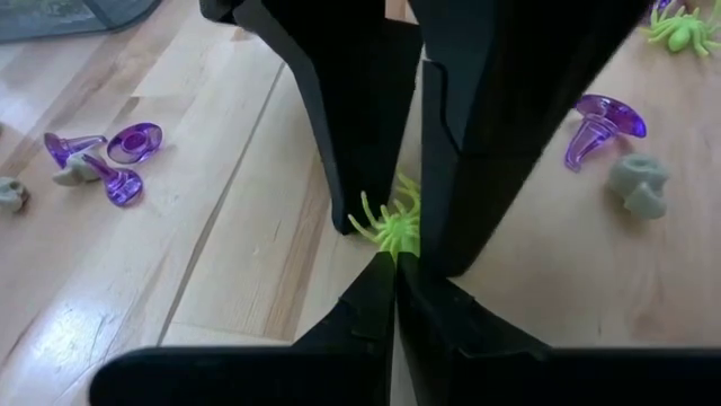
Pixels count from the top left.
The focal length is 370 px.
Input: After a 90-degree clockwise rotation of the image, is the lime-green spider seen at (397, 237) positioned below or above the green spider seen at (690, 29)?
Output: Above
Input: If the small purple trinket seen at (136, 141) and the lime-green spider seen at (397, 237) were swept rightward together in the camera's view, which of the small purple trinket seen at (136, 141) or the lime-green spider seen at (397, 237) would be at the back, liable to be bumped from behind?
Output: The small purple trinket
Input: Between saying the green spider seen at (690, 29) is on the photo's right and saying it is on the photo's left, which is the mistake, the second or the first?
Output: The second
